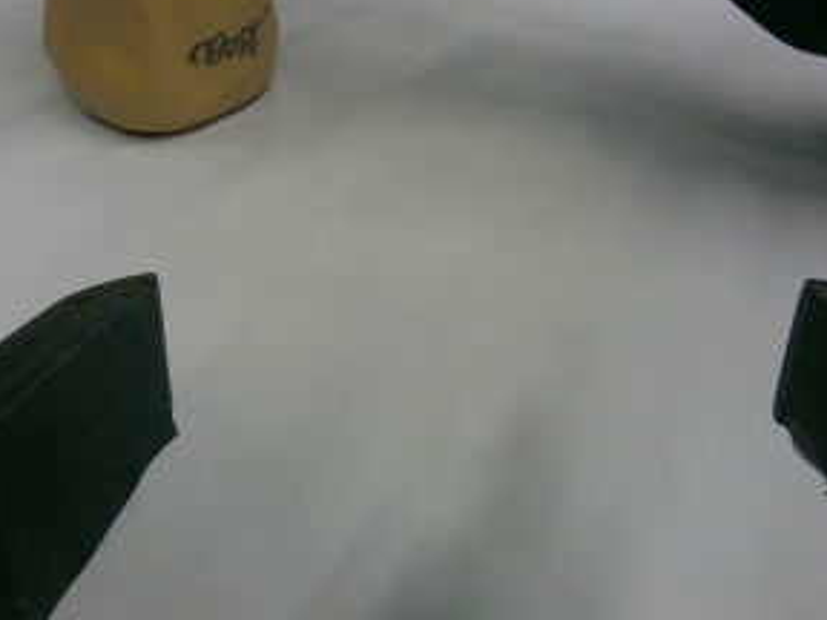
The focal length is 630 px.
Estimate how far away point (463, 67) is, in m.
0.308
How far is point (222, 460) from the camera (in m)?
0.154
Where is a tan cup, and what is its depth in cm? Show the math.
Location: (159, 27)
Edge pixels: (44, 33), (277, 33)
Size in the image = 277 - 44 = 233 px
True size ~ 8.0 cm
Distance = focal length * true size / size in the image = 630 * 8.0 / 233 = 21.6 cm
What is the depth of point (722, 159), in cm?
29.5
